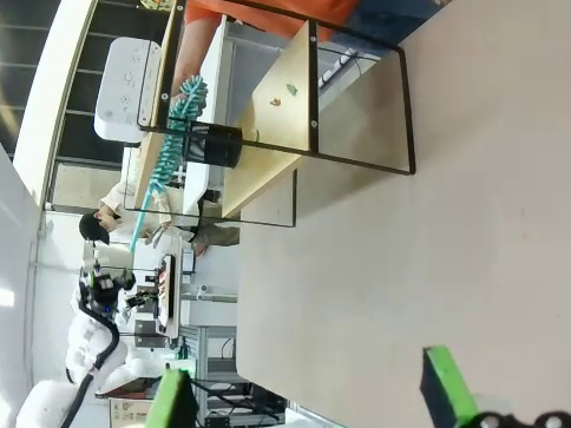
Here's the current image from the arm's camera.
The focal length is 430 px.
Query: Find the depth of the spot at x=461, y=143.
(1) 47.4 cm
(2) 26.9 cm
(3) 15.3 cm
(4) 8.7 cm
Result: (1) 47.4 cm
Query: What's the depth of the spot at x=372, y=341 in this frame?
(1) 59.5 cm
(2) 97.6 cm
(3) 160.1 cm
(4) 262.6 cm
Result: (1) 59.5 cm
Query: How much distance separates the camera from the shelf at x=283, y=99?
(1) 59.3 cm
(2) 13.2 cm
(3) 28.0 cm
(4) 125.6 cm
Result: (1) 59.3 cm
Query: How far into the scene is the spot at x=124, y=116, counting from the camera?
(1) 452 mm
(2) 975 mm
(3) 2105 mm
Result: (1) 452 mm
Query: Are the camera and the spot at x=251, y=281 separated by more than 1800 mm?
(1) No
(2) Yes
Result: (1) No
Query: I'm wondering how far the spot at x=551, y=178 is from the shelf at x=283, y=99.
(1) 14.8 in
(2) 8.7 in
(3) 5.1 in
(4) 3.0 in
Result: (1) 14.8 in
